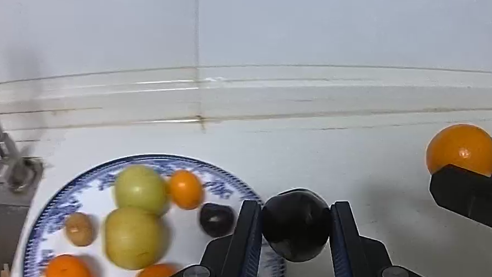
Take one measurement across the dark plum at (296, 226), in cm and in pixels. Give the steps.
Physical size ≈ 2.6 cm
Edge pixels: (290, 189), (303, 261)
Size in pixels = √((303 − 290)² + (261 − 189)²) = 73 px
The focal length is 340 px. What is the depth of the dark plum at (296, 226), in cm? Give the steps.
Depth = focal length × physical size / size in pixels = 340 × 2.6 / 73 = 12.1 cm
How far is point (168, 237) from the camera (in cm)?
25.7
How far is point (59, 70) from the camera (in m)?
0.32
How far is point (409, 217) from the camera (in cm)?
31.1
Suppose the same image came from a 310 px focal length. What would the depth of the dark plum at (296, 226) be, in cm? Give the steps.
Depth = focal length × physical size / size in pixels = 310 × 2.6 / 73 = 11.0 cm
